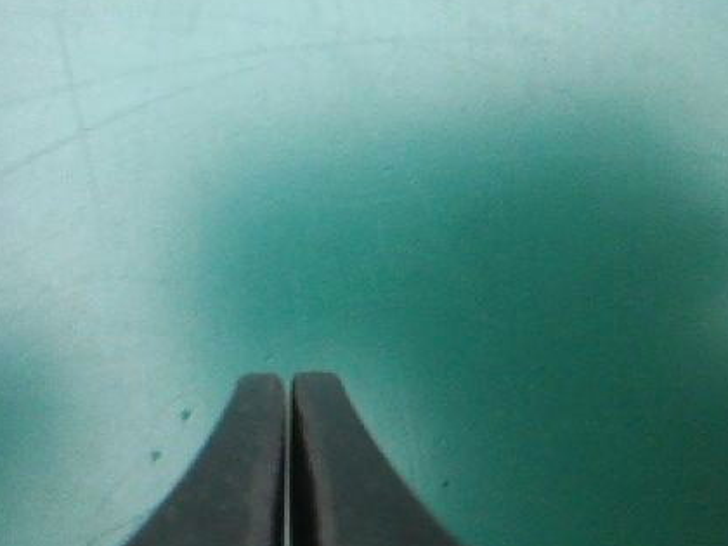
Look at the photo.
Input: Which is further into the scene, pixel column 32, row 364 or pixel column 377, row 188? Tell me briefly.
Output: It's pixel column 377, row 188.
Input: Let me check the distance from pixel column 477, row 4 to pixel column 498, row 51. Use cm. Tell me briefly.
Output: They're about 1.9 cm apart.
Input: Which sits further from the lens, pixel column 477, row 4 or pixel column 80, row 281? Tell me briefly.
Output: The more distant is pixel column 477, row 4.
